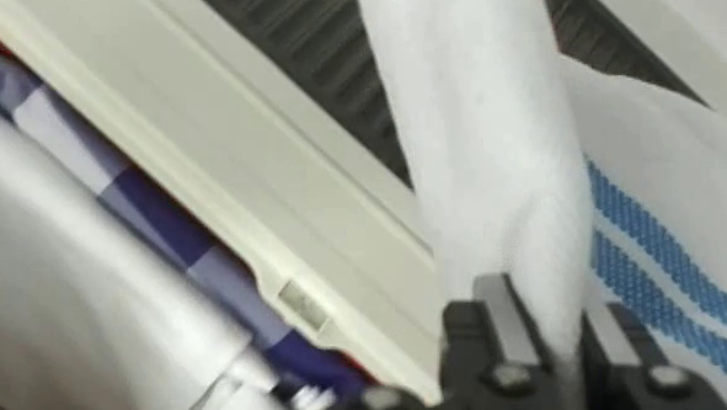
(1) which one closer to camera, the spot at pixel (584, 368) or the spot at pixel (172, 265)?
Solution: spot at pixel (584, 368)
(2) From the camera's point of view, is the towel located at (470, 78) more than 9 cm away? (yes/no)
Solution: Yes
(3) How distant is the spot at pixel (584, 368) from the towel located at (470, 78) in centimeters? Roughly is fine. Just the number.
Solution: 7
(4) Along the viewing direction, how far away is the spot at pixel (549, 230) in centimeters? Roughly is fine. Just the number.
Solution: 16
